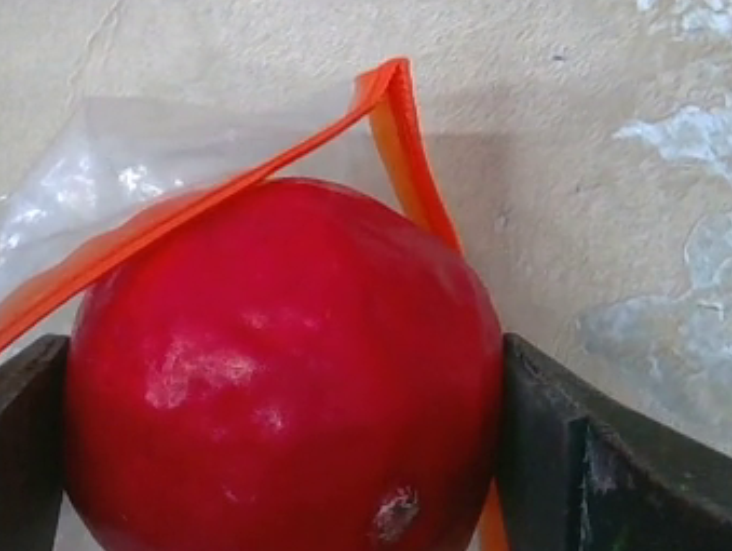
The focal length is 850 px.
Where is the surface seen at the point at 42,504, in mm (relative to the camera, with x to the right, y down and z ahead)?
(-48, 34, 122)

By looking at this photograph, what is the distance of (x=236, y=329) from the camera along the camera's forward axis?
113 millimetres

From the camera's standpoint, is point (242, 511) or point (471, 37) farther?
point (471, 37)

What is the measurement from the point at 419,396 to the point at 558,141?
0.228ft

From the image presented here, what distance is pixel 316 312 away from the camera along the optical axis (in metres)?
0.115

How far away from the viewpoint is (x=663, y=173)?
6.21 inches

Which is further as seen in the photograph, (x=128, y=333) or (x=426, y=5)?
(x=426, y=5)

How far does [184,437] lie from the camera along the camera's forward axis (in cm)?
11.1

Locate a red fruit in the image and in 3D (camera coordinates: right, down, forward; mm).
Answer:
[275,426], at (-12, 20, 110)

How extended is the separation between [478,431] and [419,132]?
6.8 centimetres

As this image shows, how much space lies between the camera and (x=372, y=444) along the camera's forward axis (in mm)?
114

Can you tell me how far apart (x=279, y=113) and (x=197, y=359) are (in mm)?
91

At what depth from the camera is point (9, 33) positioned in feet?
0.733

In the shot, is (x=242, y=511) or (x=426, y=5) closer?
(x=242, y=511)

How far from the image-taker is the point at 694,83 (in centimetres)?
15.5

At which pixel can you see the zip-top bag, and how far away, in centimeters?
[70, 199], 21.5 centimeters

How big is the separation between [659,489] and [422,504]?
0.139 ft

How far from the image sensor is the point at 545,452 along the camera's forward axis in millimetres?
119

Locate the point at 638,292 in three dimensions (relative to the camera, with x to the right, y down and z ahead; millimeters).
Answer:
(49, 3, 159)
